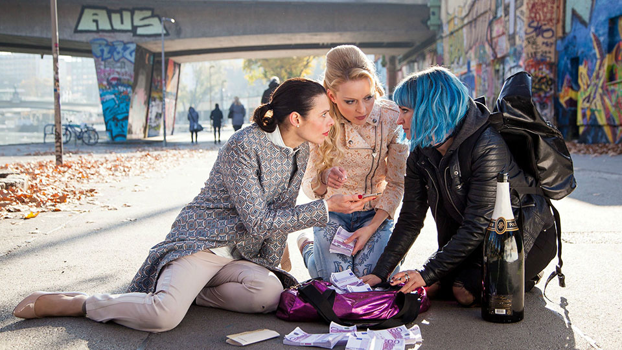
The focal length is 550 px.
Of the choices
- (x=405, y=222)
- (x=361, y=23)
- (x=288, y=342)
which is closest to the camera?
(x=288, y=342)

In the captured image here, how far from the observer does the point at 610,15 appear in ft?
48.1

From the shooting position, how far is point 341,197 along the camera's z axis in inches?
128

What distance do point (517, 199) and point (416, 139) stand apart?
2.22 feet

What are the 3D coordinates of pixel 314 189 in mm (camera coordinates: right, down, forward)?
(26, 107, 4035)

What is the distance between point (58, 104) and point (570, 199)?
10638 mm

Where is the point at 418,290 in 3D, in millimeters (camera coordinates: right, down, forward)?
(646, 697, 3299)

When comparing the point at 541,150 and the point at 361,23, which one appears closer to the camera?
the point at 541,150

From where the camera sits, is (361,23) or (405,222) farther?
(361,23)

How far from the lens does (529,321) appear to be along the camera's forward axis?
309 cm

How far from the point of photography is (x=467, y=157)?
3139mm

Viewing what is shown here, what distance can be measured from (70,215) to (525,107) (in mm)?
5787

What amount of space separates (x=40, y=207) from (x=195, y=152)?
40.1ft

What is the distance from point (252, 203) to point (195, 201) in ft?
1.43

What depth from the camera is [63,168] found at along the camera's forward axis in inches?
461

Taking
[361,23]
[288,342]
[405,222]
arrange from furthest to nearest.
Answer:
[361,23] → [405,222] → [288,342]

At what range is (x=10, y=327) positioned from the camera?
304cm

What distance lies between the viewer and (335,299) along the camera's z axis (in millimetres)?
3104

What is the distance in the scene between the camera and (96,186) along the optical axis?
9688 millimetres

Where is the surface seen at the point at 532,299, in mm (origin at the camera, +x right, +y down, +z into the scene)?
(1406, 790, 3471)

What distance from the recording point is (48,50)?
29359mm

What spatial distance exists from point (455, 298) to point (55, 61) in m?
11.5

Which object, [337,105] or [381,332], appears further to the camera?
[337,105]
